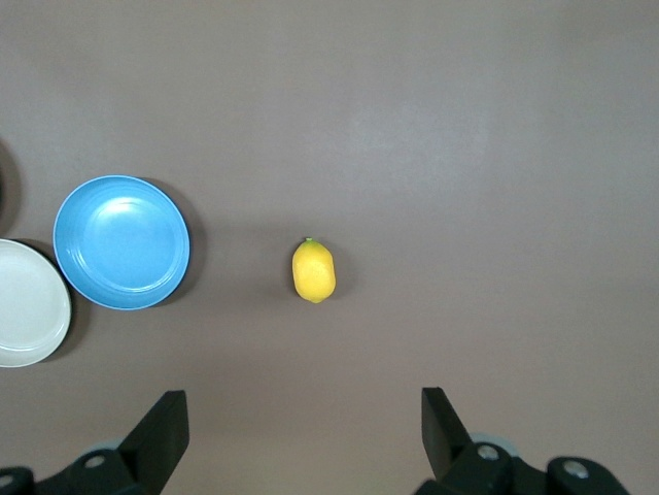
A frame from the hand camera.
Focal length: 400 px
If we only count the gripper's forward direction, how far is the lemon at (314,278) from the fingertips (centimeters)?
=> 38.1 cm
